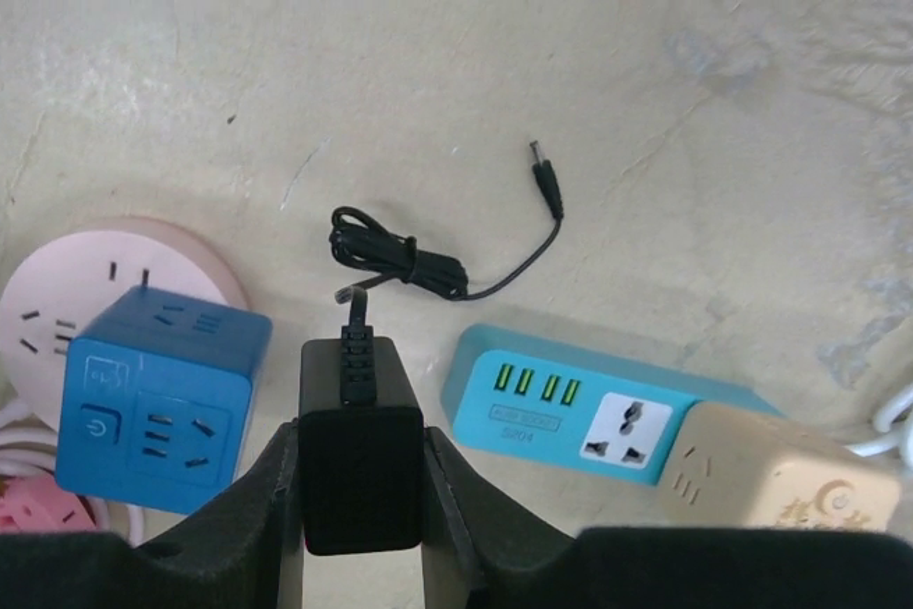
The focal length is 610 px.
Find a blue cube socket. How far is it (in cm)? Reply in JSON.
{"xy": [169, 354], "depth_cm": 19.2}
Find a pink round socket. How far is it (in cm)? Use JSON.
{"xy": [131, 251], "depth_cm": 23.7}
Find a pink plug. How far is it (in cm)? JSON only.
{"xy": [32, 507], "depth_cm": 27.0}
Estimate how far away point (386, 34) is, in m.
0.240
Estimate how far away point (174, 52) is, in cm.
23.9
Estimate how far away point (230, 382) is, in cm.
19.4
